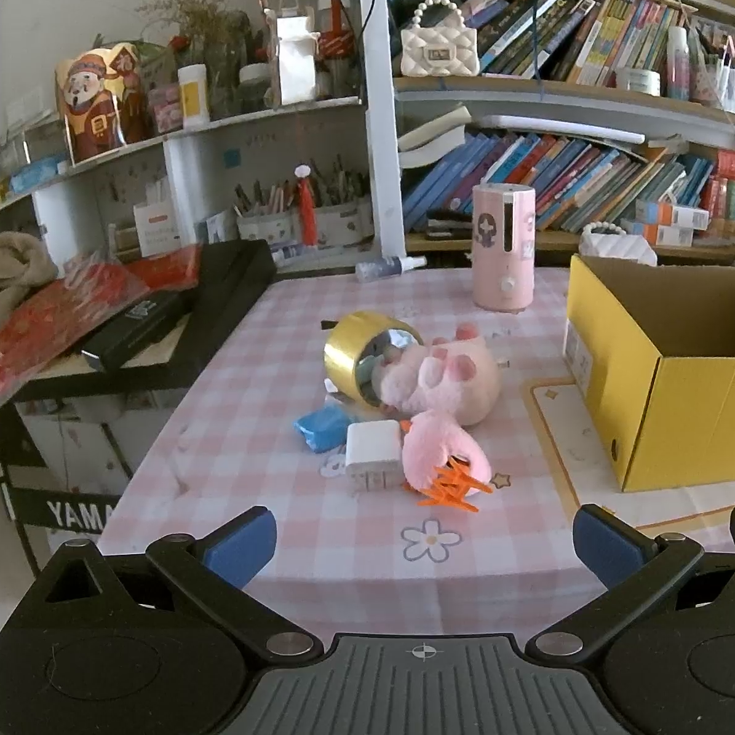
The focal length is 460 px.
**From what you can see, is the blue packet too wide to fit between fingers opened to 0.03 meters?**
yes

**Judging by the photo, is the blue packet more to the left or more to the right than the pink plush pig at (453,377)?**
left

